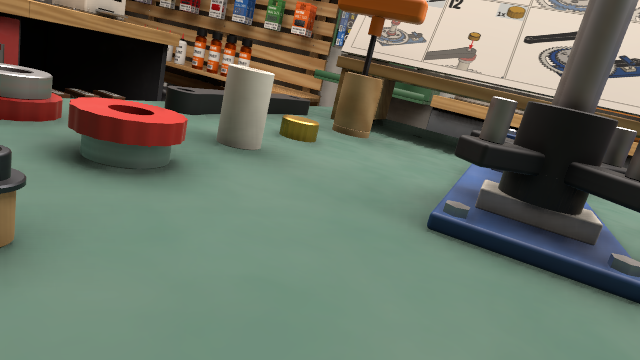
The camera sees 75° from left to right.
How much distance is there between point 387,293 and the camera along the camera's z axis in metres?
0.11

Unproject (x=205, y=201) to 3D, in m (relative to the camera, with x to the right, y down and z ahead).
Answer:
(-0.040, 0.008, 0.148)

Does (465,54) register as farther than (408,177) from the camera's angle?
Yes

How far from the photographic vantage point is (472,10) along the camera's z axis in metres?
0.44

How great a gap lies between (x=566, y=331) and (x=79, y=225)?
0.442ft

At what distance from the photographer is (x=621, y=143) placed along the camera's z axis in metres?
0.20

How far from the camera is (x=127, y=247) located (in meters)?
0.11

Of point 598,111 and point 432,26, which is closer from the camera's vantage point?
point 598,111

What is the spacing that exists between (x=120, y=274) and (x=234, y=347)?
0.110 feet

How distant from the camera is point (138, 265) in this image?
9.9cm

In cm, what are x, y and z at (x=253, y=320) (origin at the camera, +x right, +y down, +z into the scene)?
(-1.4, 3.0, 8.9)

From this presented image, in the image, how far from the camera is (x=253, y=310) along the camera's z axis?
9.2 cm

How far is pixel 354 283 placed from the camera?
0.12 metres

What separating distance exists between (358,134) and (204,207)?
0.26 m

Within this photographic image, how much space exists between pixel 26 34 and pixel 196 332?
1.99 meters

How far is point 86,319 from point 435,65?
0.41 meters

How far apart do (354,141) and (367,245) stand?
224mm

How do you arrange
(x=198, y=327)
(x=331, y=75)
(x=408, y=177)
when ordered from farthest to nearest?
(x=331, y=75) > (x=408, y=177) > (x=198, y=327)

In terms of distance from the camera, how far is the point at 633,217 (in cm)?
31.1

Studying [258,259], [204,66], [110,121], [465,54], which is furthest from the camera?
[204,66]

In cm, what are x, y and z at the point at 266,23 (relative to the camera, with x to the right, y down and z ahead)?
(-29.0, -84.8, 228.1)

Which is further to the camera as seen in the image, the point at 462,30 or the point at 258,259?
the point at 462,30

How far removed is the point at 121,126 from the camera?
15.2cm
